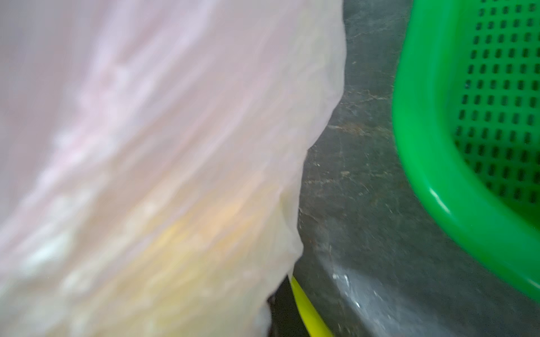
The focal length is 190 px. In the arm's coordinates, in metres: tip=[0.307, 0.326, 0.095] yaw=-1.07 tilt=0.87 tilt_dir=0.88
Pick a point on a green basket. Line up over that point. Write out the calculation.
Green basket: at (467, 94)
Spot straight below the gripper: (304, 253)
Offset right in the image ≈ 0.135 m
Offset up in the image ≈ 0.111 m
Image right, in the arm's axes = (cos(yaw), sin(yaw)) = (cos(-1.07), sin(-1.07)) = (0.480, -0.877)
Image up, in the arm's axes = (-sin(yaw), cos(yaw)) = (0.877, 0.480)
Move = offset right × image right + offset up × image up = 0.135 × (0.480, -0.877) + 0.111 × (0.877, 0.480) = (0.162, -0.065) m
Target = tip + move = (0.307, 0.326) + (0.162, -0.065) = (0.469, 0.261) m
Distance to move = √(0.162² + (-0.065)²) = 0.175 m
Lined up to begin with (within 0.02 m)? 0.175 ≥ 0.02, so no
